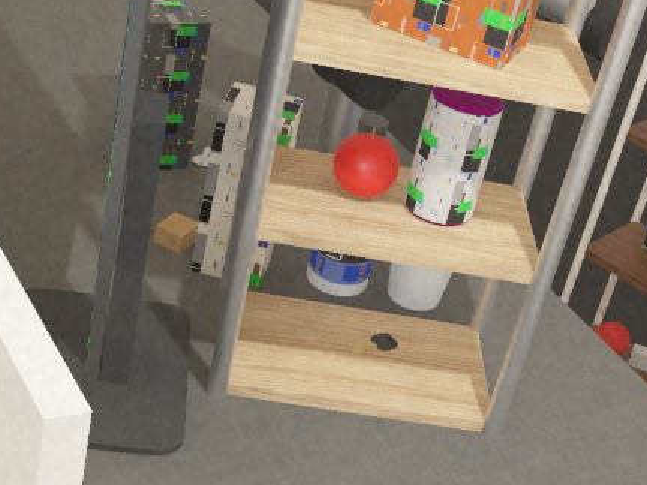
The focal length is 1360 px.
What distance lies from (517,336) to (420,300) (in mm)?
228

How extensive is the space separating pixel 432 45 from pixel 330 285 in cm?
37.7

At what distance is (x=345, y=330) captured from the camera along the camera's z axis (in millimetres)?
1376

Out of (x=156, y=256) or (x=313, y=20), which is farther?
(x=156, y=256)

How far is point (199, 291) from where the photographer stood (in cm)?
140.7

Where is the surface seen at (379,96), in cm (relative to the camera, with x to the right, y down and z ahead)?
(6.3, -16.3, 151.0)

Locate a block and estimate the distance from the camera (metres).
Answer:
(175, 232), 1.452 metres

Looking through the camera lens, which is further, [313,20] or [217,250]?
[217,250]

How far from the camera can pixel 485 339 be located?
143.4 centimetres

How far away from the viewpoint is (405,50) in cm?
112.2

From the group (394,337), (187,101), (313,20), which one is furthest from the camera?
(187,101)

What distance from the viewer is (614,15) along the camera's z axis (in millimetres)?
1431

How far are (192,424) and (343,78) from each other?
45.6 centimetres

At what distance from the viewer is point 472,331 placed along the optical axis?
1.418 meters

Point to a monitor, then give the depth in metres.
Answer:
[162,342], 1.305 metres

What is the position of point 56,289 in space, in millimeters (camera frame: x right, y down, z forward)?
(-263, 47, 1344)

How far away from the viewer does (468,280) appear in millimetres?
1525

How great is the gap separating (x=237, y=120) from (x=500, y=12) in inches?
13.14

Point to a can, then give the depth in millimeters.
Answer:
(451, 156), 1198 millimeters

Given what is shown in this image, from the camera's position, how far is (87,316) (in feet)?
4.320
